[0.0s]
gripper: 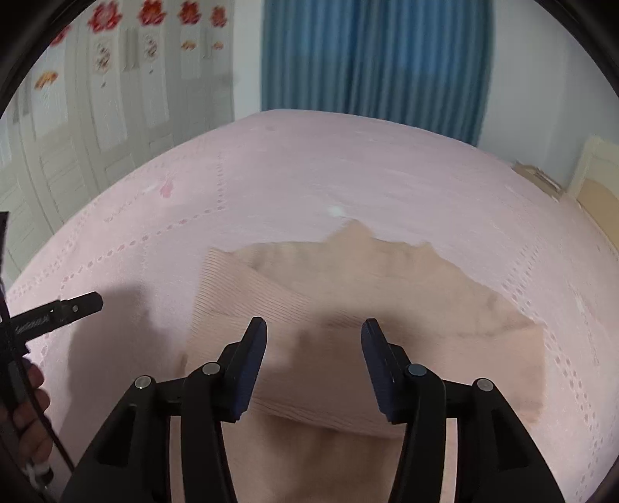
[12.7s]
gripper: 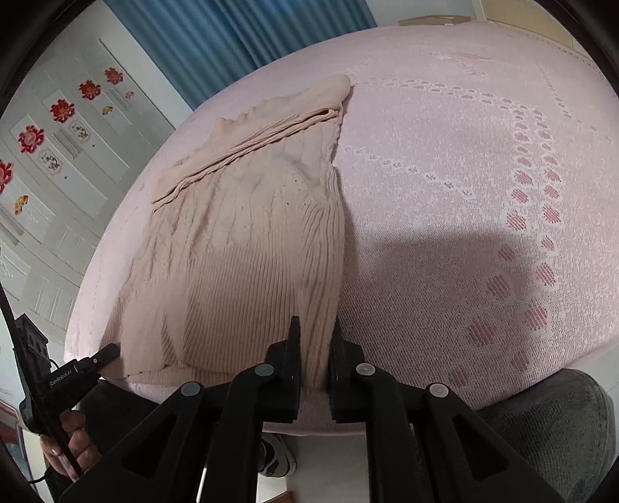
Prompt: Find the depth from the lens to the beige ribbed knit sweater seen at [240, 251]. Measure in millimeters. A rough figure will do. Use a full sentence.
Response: The z-distance from the camera to the beige ribbed knit sweater seen at [240, 251] is 185 millimeters.

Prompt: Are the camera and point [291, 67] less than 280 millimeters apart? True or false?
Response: False

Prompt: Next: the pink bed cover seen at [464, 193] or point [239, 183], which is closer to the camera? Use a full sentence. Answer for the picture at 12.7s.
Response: Between the pink bed cover seen at [464, 193] and point [239, 183], the one more in the foreground is the pink bed cover seen at [464, 193].

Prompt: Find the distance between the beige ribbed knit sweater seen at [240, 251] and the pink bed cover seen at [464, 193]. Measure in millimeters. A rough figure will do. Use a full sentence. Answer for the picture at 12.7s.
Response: As the crow flies, the beige ribbed knit sweater seen at [240, 251] to the pink bed cover seen at [464, 193] is 174 millimeters.

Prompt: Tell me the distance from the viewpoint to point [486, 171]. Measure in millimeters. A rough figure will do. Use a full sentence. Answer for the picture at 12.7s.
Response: The photo places point [486, 171] at a depth of 136 millimeters.

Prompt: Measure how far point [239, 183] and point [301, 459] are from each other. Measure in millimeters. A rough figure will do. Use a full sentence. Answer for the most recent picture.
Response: Point [301, 459] lies at a distance from point [239, 183] of about 630 millimeters.

